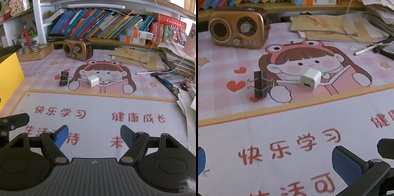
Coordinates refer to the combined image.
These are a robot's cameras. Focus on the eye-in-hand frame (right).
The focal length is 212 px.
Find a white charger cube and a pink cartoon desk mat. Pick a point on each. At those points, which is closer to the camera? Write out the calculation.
White charger cube: at (310, 77), depth ≈ 33.3 cm
Pink cartoon desk mat: at (274, 128), depth ≈ 28.7 cm
Compare the depths: 28.7 < 33.3
Closer to the camera: pink cartoon desk mat
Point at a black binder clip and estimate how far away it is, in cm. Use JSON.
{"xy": [261, 83], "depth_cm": 31.7}
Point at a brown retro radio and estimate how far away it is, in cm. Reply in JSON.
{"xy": [237, 27], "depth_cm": 43.8}
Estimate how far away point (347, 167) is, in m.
0.110
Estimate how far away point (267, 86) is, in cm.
33.2
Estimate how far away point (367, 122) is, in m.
0.288
